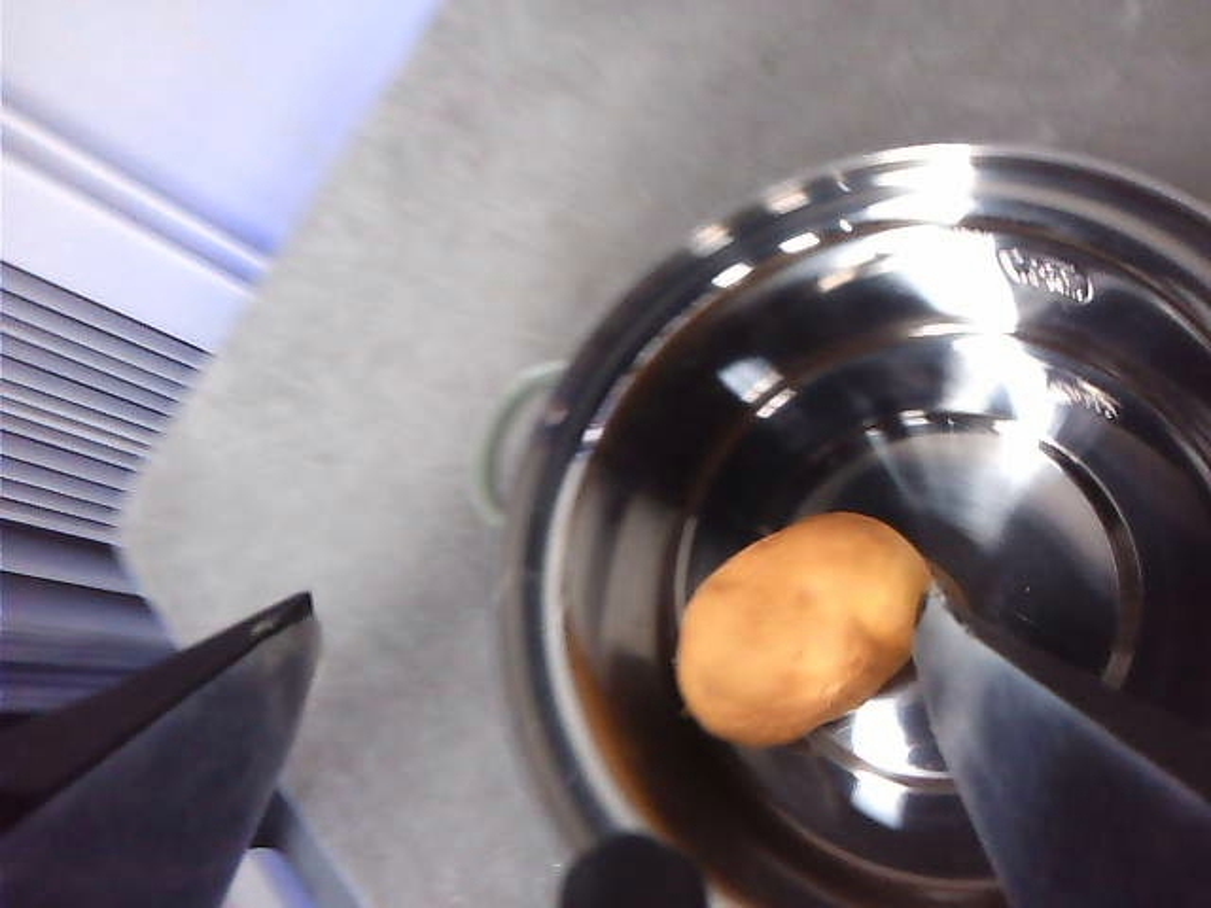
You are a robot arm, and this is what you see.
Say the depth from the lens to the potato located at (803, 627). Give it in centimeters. around 25.7 cm
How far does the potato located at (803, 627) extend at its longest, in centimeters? around 8.9 cm
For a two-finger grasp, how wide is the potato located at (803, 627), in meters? around 0.059 m
